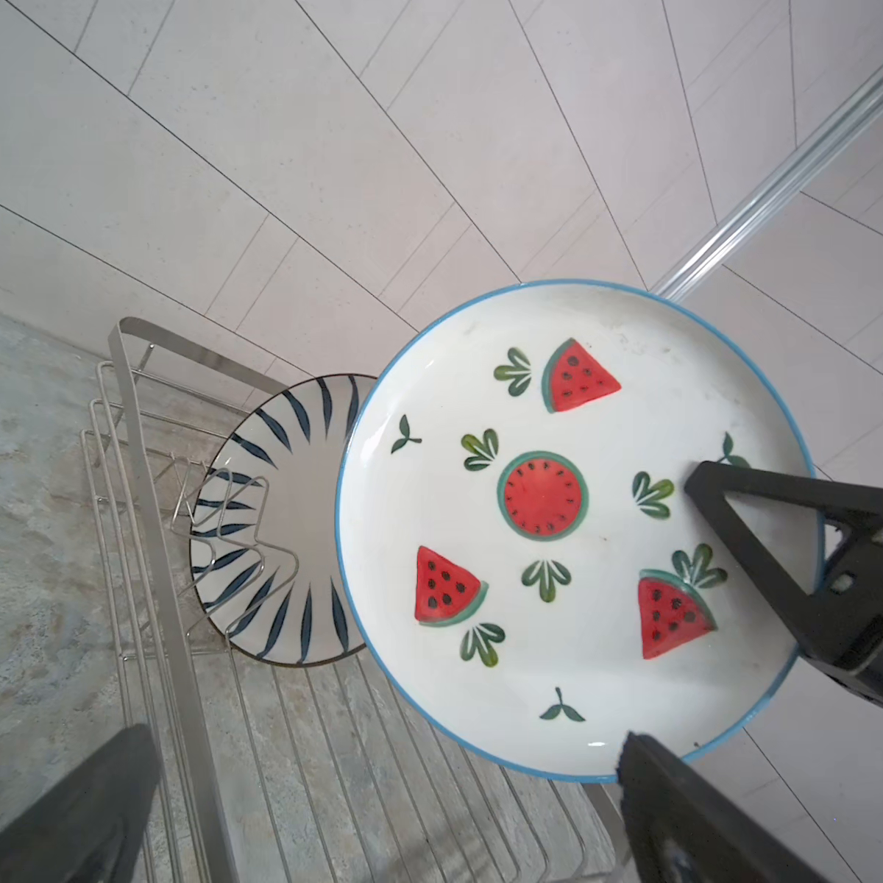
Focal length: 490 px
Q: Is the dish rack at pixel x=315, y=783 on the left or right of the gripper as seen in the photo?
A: left
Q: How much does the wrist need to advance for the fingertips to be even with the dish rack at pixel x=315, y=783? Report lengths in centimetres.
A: 15.2
